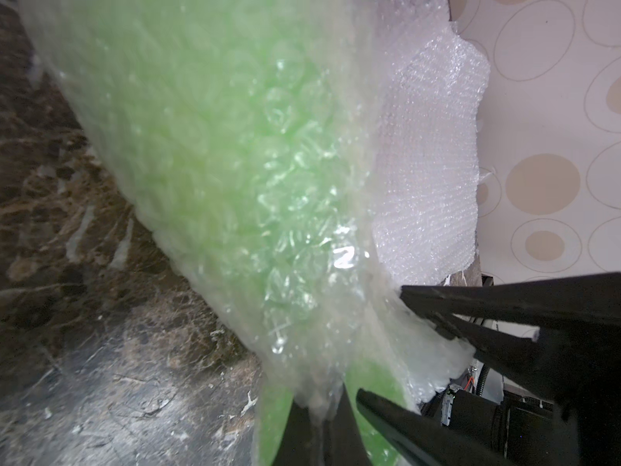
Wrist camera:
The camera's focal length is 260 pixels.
Distance of the point at (486,30) from the lens, in m? Round it. Leave out the unit.

0.45

Looking at this photo, would you say the point at (531,30) is nearer to the camera than the point at (45,425)? Write 1 for yes and 0 for no.

0

Say whether the point at (498,80) sits closer to the lens than the point at (575,447) does. Write 1 for yes and 0 for no.

0

The point at (597,233) — depth, in m? Round it. Leave out the unit.

0.43

Roughly how far is the point at (578,133) from the point at (531,30) in the actual scene, in m? Round it. Leave out the unit.

0.17

What's the distance from my viewpoint to the point at (578,133), in m? Round it. Leave out the unit.

0.41

